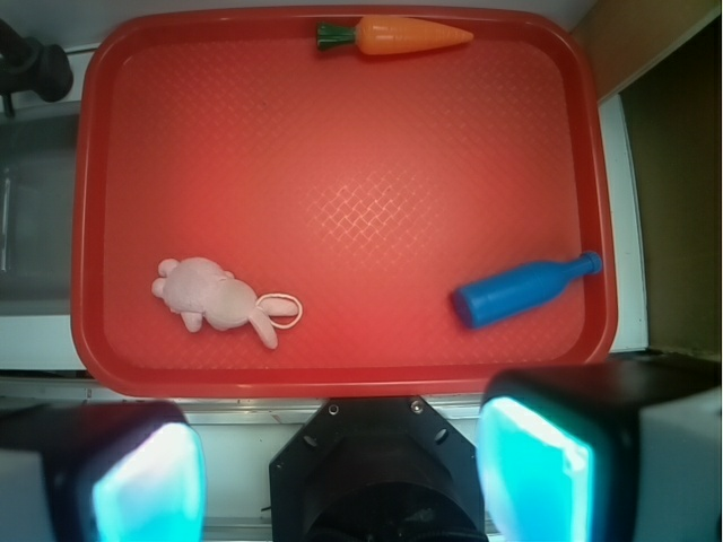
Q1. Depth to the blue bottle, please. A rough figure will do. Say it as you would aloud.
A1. Twenty-six centimetres

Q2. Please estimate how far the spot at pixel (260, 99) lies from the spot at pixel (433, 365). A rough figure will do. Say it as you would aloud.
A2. Twenty-four centimetres

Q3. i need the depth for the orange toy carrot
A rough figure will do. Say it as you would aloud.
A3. Twenty-seven centimetres

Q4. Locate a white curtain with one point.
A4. Not found

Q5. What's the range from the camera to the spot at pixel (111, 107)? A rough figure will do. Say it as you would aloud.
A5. Twenty-nine centimetres

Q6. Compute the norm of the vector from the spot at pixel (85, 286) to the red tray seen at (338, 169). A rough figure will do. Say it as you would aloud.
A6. Twenty-one centimetres

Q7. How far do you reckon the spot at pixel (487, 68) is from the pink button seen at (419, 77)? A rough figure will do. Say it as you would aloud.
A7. No pink button visible

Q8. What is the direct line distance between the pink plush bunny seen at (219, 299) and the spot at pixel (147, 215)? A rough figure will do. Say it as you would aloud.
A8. Nine centimetres

